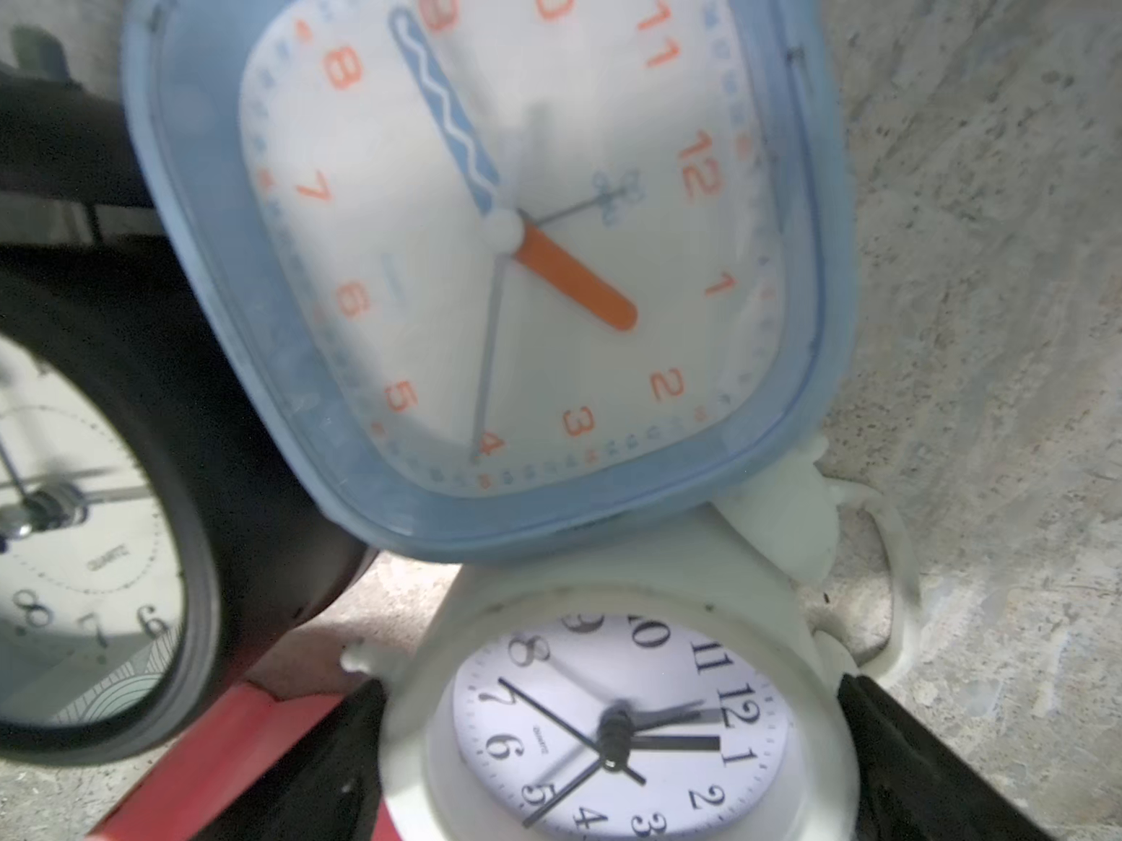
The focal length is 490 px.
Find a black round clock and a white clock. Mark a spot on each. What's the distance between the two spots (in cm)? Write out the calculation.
Black round clock: at (116, 543), depth ≈ 8.1 cm
White clock: at (616, 720), depth ≈ 8.6 cm
Offset in the image plane ≈ 9.0 cm
Depth offset = 8.6 − 8.1 = 0.5 cm
Total distance = √(offset in the image plane² + depth offset²) = √(9.0² + 0.5²) = 9.0 cm
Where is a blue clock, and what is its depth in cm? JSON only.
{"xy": [506, 218], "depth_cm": 7.9}
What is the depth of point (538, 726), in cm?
8.8
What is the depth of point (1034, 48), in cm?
9.0
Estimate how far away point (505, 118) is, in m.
0.076
